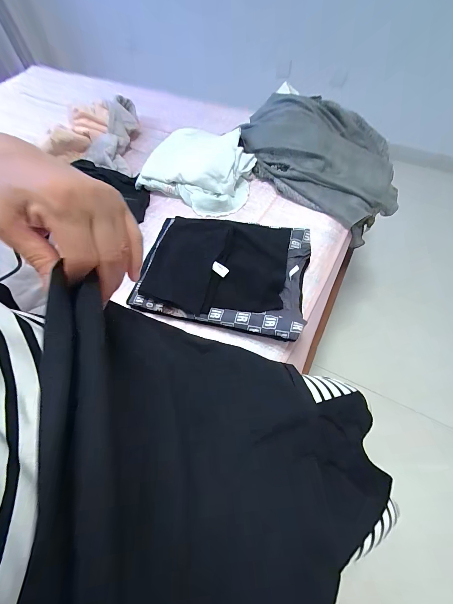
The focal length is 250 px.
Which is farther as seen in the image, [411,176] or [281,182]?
[411,176]

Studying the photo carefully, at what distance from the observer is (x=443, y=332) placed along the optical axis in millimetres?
1125

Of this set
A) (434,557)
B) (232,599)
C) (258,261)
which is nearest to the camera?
(232,599)

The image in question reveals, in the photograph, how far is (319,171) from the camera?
0.69 m

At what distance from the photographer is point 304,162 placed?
0.70 m

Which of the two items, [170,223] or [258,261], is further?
[170,223]

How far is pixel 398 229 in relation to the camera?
3.627 ft

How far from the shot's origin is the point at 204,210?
0.70 metres

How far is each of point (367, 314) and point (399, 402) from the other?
0.42 meters

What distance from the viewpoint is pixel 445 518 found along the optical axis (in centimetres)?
100.4

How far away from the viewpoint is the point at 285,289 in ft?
1.74

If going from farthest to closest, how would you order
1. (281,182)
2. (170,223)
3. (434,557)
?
(434,557)
(281,182)
(170,223)

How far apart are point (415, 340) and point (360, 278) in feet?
1.23

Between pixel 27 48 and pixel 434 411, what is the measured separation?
8.786ft

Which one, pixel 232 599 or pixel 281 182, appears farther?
pixel 281 182

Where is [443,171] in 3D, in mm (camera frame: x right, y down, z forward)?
(944, -568, 1105)

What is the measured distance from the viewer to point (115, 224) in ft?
0.67

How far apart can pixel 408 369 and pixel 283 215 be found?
3.306 ft

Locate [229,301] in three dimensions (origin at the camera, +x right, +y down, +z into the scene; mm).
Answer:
(6, 0, 533)

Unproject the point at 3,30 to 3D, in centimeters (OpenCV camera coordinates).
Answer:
(-121.7, -148.3, 139.0)

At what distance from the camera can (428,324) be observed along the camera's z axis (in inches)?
45.28

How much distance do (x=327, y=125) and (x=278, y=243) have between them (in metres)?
0.39

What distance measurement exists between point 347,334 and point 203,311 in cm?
97.7
